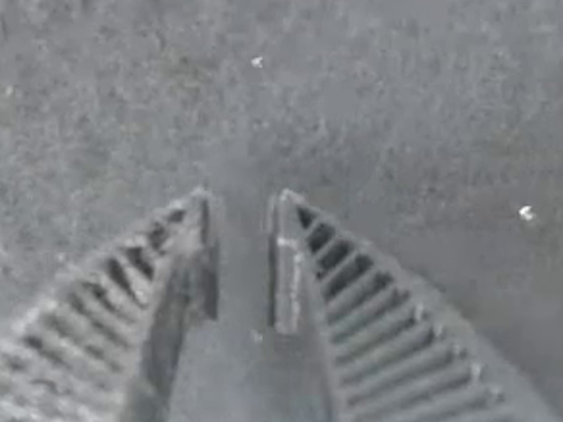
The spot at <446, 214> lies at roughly 0.137 m from the camera.
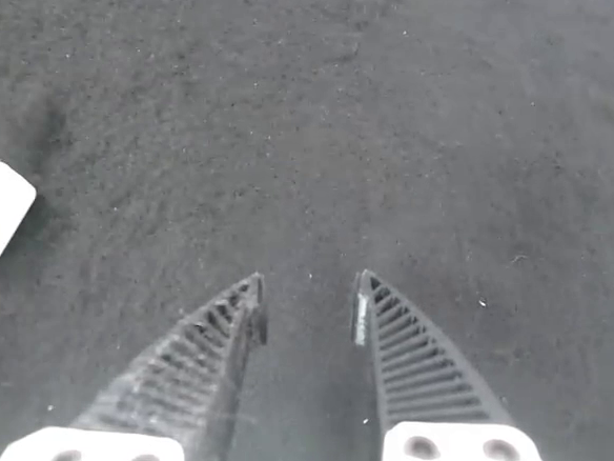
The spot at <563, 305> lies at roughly 0.174 m from the camera.
